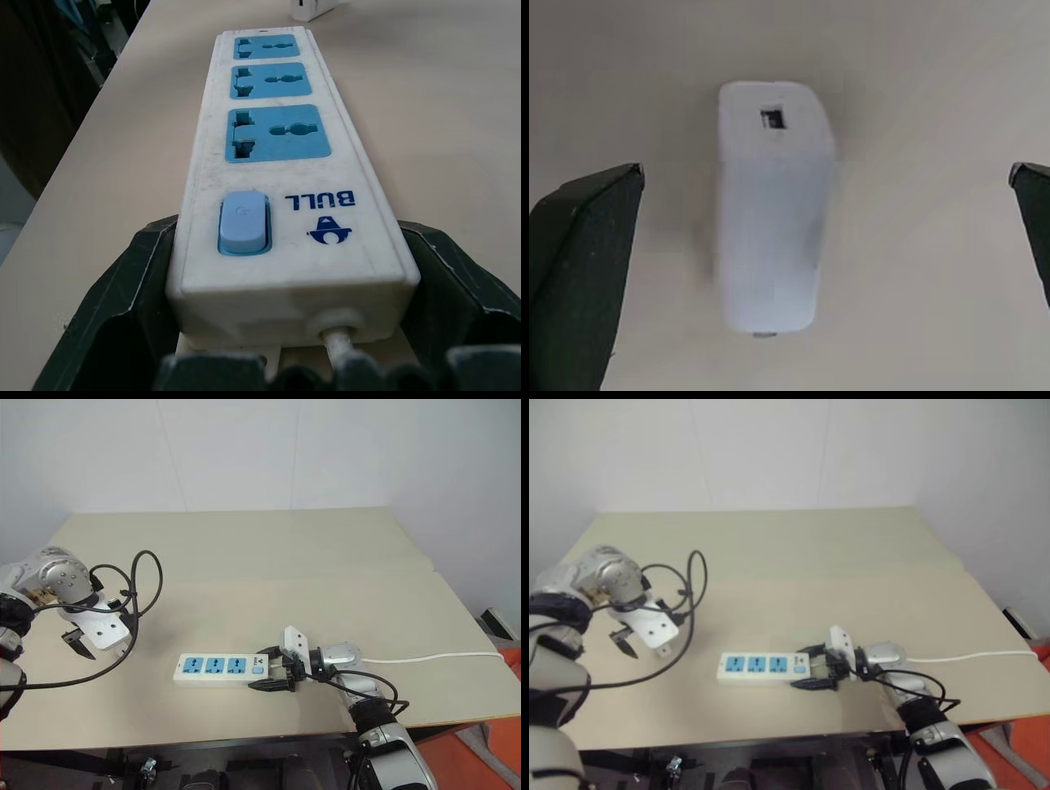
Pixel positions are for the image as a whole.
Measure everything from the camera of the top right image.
the white charger at (773, 209) real-world length ... 6 centimetres
the white charger at (773, 209) physical width ... 2 centimetres
